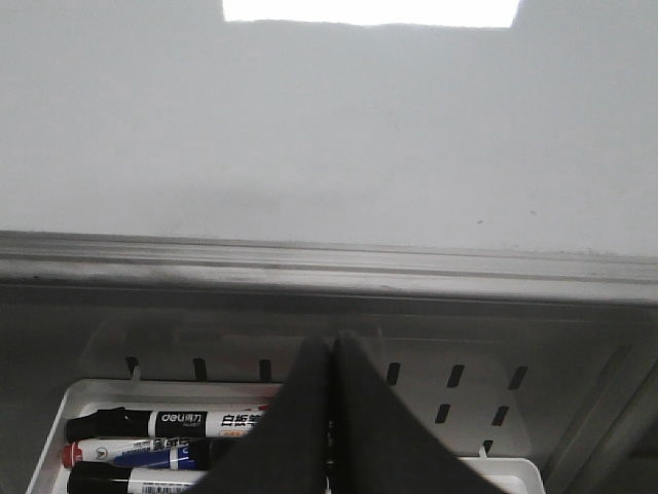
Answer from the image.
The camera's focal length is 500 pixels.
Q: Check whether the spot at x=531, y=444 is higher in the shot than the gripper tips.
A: no
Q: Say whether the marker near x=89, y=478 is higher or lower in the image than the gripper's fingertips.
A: lower
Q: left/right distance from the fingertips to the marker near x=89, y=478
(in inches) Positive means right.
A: -5.1
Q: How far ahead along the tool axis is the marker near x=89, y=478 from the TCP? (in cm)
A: 11.1
